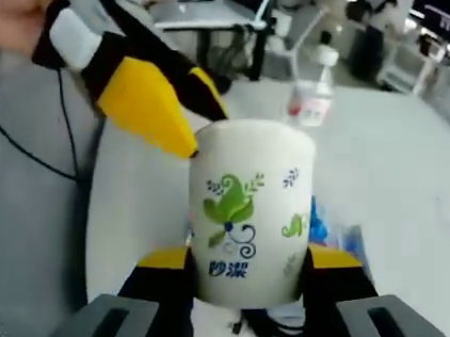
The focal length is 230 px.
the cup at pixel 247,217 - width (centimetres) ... 5.5
